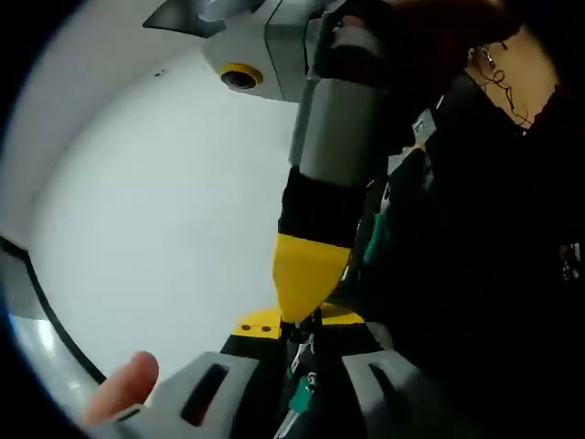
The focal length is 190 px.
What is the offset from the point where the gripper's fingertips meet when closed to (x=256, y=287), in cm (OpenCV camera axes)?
(-13.5, 18.6, 51.1)

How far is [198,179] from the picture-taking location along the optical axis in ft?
2.340

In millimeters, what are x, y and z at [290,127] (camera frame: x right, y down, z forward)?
(-31, -495, 961)

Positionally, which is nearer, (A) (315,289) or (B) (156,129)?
(A) (315,289)

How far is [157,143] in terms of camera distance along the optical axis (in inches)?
28.02

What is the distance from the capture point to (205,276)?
1.958ft

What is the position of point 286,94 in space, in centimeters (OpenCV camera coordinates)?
(-0.6, -8.4, 11.1)

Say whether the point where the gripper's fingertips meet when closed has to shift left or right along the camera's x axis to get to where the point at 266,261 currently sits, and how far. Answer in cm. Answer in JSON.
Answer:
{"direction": "left", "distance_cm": 10.4}

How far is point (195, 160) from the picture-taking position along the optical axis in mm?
739

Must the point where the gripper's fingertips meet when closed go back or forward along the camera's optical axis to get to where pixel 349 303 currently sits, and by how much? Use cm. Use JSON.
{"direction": "forward", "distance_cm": 7.9}

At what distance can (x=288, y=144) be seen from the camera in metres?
0.910

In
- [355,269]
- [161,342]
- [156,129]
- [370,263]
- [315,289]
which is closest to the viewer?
[315,289]

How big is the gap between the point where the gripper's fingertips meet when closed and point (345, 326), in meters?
0.051

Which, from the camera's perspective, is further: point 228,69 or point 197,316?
point 197,316

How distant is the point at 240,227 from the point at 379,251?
580 millimetres

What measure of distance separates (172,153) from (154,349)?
2.703 ft

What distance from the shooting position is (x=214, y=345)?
1.690 ft

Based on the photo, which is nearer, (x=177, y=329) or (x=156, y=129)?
(x=177, y=329)

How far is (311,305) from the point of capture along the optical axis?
0.076m

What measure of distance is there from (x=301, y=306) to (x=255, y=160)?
0.823m

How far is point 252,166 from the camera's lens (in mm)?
805

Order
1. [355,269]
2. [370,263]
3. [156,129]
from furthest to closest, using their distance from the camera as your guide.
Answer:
[156,129]
[355,269]
[370,263]

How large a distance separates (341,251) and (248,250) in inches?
25.41

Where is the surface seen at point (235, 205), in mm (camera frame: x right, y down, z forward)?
(-234, -55, 721)

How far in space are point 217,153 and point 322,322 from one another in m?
0.859

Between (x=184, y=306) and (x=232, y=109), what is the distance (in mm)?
985

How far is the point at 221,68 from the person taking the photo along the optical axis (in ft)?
0.275
